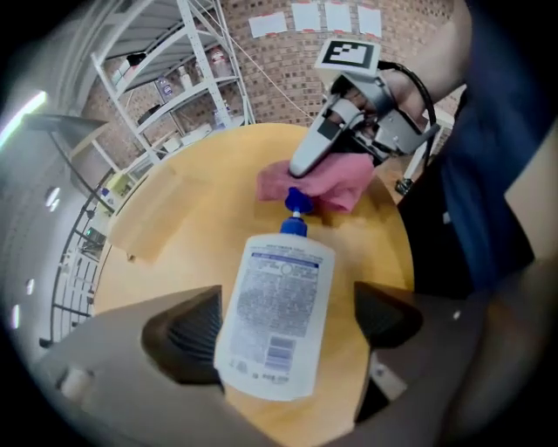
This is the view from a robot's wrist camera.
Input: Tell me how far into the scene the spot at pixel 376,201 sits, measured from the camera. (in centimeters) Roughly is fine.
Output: 18
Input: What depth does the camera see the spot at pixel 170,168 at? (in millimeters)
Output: 242
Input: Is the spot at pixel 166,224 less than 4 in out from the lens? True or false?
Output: False
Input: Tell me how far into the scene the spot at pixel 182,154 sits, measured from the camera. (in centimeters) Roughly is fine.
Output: 47
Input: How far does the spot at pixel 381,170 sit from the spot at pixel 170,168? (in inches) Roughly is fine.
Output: 64
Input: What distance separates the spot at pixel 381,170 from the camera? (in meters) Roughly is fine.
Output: 1.15
